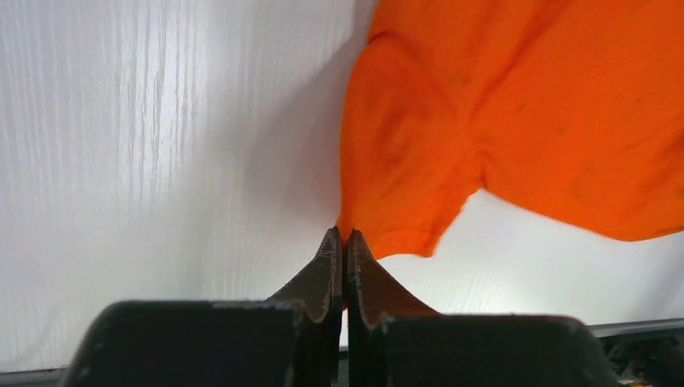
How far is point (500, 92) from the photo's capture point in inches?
8.48

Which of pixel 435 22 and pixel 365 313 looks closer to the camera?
pixel 365 313

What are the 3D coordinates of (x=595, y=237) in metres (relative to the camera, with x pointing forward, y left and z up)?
(0.314, -0.225, -0.037)

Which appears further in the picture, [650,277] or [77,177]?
[650,277]

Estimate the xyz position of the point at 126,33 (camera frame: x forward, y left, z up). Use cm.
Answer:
(15.0, 9.7, 7.1)

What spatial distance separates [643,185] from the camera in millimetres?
298

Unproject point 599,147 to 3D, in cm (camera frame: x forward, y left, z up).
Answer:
(26.3, -19.2, 3.7)

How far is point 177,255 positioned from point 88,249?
44 millimetres

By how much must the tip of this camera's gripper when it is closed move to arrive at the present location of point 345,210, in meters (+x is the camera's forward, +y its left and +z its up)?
(0.053, 0.000, 0.009)

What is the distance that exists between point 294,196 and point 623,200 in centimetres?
28.5

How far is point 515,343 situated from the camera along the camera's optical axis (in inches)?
1.28

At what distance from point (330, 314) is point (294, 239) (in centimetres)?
15.6

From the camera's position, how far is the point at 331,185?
8.30 inches

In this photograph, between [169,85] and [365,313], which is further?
[169,85]

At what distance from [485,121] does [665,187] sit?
0.708ft

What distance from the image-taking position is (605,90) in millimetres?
241

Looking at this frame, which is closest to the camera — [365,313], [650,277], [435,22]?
[365,313]

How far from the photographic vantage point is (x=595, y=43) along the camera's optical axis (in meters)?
0.22

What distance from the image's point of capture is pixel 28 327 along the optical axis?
192 mm

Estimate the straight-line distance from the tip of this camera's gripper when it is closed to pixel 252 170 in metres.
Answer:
0.07

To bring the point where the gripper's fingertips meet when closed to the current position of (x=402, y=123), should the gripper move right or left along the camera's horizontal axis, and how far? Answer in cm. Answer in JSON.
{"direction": "right", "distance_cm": 3.2}

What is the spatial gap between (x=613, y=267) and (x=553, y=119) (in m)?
0.20

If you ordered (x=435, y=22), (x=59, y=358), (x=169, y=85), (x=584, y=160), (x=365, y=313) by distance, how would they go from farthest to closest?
(x=584, y=160) > (x=59, y=358) > (x=435, y=22) > (x=169, y=85) > (x=365, y=313)

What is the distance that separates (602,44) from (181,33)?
25.2cm

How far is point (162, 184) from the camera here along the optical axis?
181mm

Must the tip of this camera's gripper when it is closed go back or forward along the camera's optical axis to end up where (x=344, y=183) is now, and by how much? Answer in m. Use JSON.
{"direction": "forward", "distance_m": 0.049}

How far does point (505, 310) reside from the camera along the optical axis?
1.045 ft
